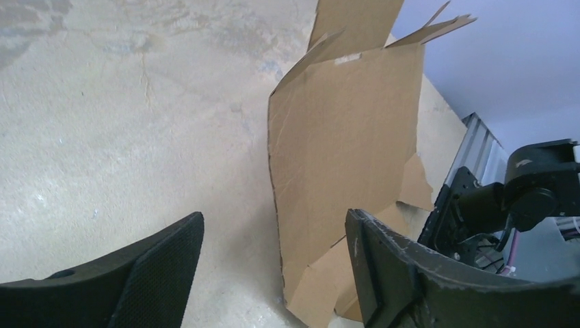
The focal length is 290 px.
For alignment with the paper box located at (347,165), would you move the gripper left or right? Right
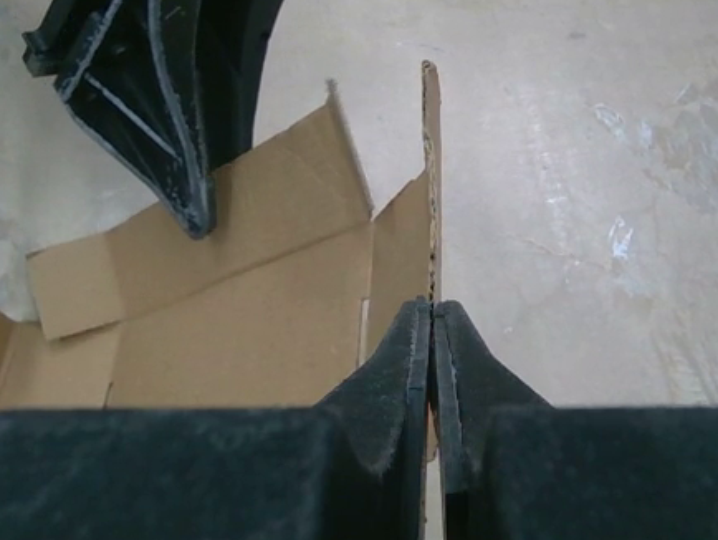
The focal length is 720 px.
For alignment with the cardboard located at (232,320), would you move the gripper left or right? Left
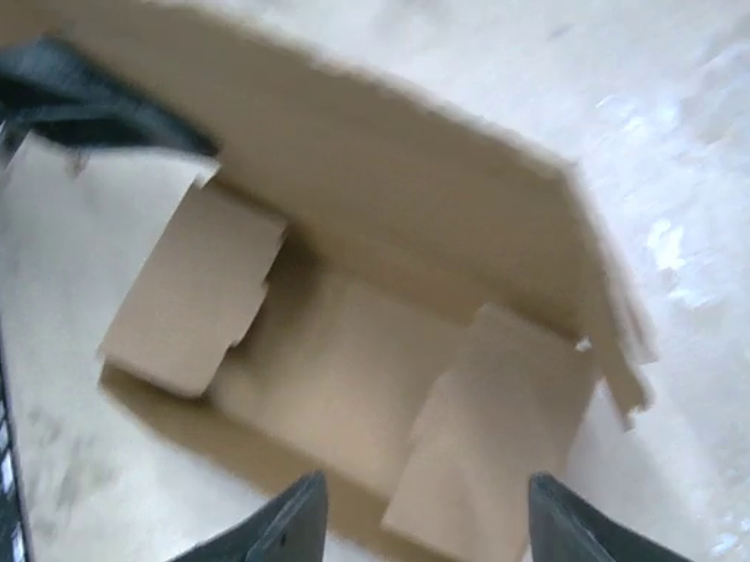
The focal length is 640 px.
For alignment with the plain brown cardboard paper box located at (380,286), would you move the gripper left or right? Left
